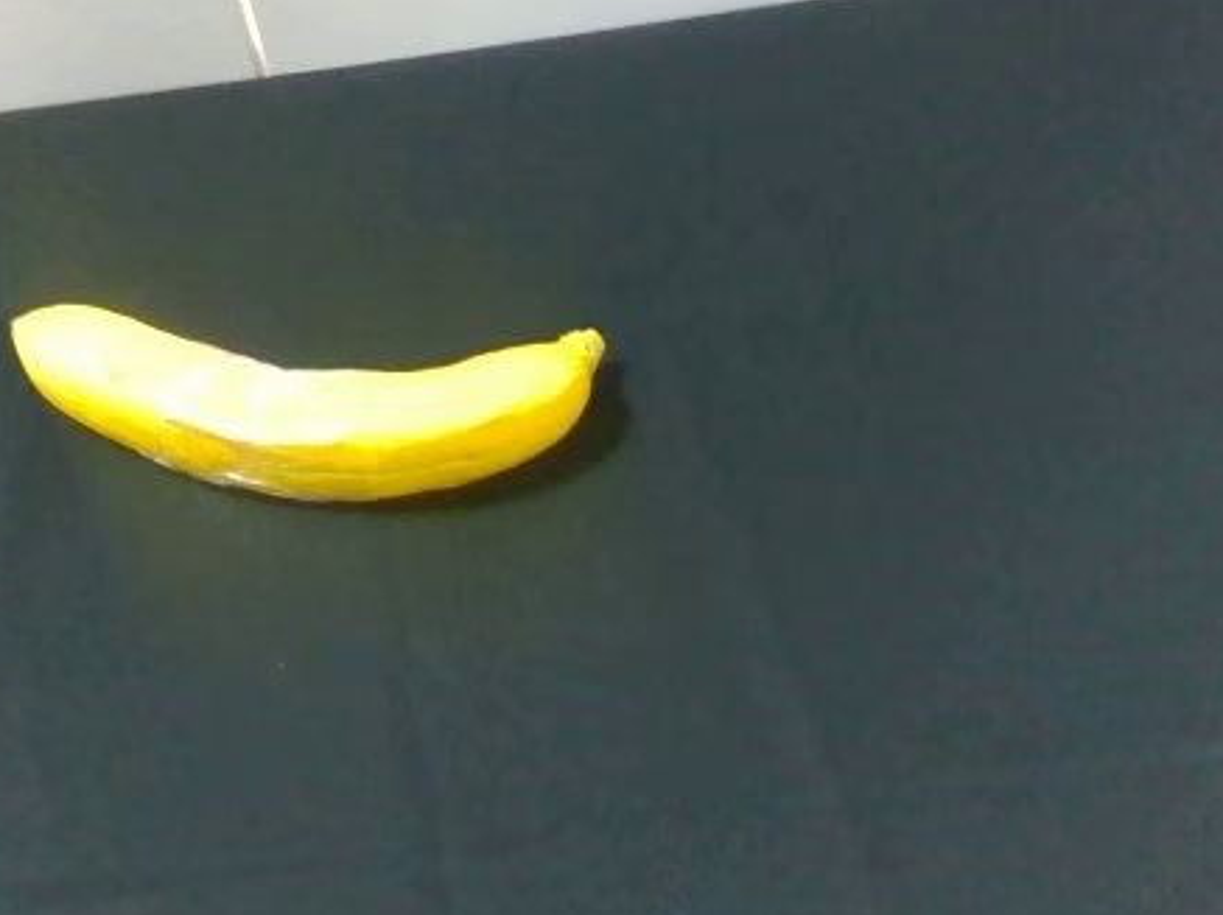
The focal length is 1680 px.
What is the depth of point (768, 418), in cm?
51.5
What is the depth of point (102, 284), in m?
0.593
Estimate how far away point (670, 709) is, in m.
0.449
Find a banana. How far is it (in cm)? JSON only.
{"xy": [309, 412], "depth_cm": 49.2}
